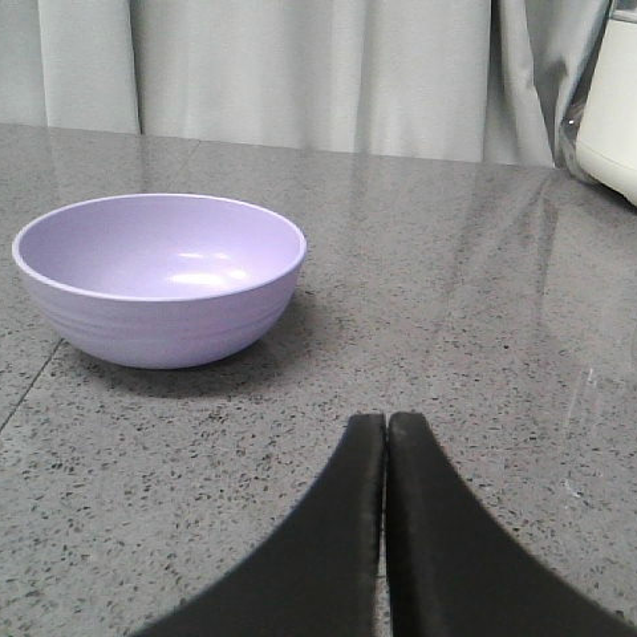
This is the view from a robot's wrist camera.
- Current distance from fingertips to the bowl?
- Around 28.8 cm to the bowl.
